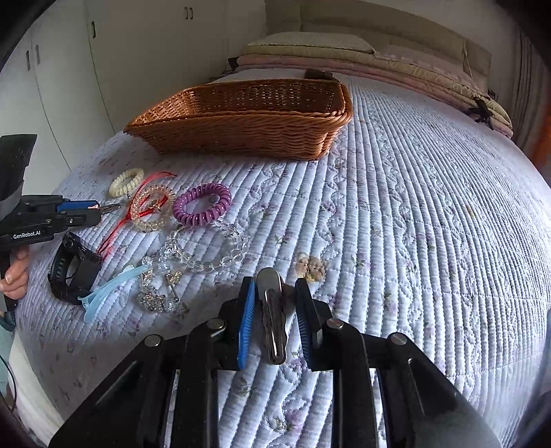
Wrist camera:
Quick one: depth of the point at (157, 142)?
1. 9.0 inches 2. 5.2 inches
1
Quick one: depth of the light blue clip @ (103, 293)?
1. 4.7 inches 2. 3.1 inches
1
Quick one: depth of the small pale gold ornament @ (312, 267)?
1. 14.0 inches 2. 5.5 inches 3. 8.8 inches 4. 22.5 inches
2
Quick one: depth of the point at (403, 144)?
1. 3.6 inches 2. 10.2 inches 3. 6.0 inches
2
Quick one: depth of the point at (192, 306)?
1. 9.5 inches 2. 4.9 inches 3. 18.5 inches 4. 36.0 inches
2
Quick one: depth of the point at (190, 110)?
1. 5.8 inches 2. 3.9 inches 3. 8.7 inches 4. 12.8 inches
4
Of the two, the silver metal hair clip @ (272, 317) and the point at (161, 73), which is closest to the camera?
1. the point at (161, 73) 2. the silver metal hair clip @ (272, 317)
2
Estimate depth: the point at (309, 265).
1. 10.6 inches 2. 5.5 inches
2
